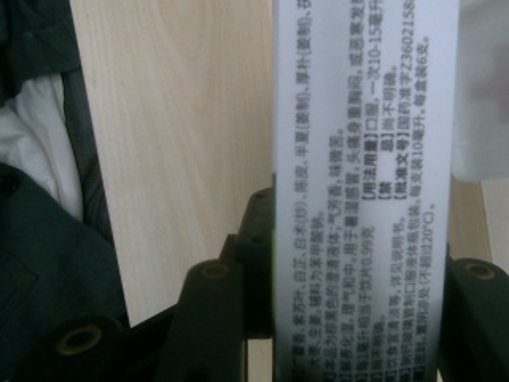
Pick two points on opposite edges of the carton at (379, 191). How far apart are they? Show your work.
Actual size ~ 3.2 cm
Edges: (275, 191), (449, 191)
Apparent size = 449 - 275 = 174 px
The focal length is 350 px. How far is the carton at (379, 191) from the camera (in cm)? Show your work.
Depth = focal length * actual size / apparent size = 350 * 3.2 / 174 = 6.4 cm
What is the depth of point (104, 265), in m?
0.274
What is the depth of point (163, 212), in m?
0.202
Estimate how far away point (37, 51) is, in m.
0.266
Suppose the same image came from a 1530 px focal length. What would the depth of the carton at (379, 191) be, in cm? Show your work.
Depth = focal length * actual size / apparent size = 1530 * 3.2 / 174 = 28.1 cm
